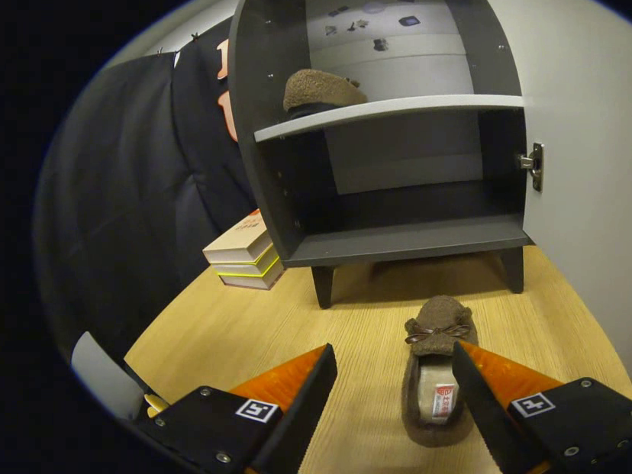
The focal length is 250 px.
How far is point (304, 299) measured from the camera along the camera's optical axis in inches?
16.69

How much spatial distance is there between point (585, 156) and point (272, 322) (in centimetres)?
46.6

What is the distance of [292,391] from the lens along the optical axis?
9.4 cm

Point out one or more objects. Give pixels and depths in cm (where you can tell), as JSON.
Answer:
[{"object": "cabinet", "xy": [383, 129], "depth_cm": 45.4}, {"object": "tabletop", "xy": [215, 335], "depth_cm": 40.9}, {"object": "brown slipper", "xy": [435, 373]}]

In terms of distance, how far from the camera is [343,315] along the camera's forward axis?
358mm

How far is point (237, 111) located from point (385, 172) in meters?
0.343

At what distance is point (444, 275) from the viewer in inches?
14.03

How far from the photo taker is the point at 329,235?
0.370 m

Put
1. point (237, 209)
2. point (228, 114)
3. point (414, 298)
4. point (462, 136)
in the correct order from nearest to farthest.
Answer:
point (414, 298) → point (462, 136) → point (228, 114) → point (237, 209)

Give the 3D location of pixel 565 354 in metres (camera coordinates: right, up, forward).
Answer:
(0.272, -0.162, 0.145)

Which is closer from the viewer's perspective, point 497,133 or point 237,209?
point 497,133

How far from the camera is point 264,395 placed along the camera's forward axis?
0.292 ft

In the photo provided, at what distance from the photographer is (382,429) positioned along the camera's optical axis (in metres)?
0.179

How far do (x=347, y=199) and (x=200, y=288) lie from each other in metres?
0.447

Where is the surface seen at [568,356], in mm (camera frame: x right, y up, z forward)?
(274, -164, 141)

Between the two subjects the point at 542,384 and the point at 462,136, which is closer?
the point at 542,384

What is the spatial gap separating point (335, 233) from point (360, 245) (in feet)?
0.215

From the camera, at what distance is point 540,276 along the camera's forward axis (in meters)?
0.265
